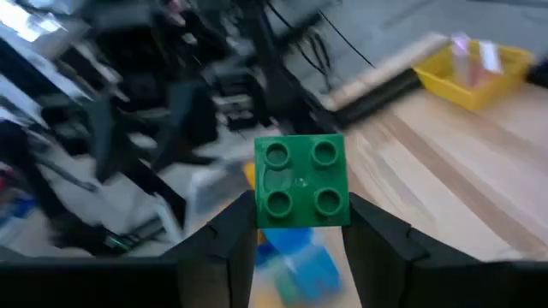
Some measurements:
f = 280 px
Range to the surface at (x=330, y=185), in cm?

9.2 cm

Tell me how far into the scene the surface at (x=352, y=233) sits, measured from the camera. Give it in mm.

90 mm

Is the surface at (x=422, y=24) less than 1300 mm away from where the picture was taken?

no

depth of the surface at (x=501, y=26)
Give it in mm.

1967 mm

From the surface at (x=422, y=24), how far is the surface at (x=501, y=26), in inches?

26.8 in

